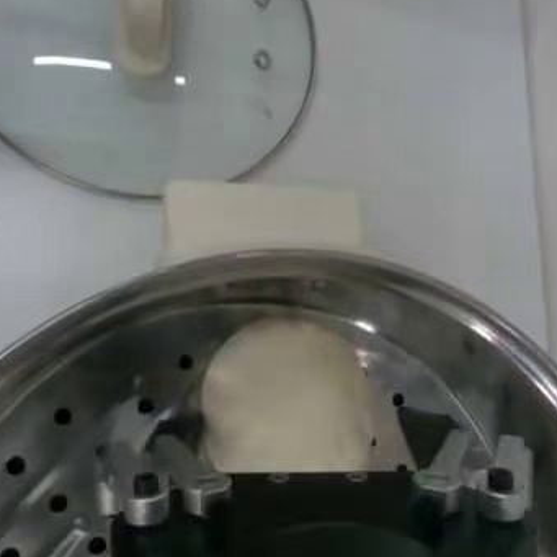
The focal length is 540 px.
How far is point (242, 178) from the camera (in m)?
0.420
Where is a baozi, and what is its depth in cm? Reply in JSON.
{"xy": [285, 397], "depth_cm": 22.8}
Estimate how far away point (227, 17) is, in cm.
44.1
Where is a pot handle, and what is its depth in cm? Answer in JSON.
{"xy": [257, 222], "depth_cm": 20.9}
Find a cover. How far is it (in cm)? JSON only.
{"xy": [121, 71], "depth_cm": 40.6}
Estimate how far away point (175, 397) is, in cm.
23.7
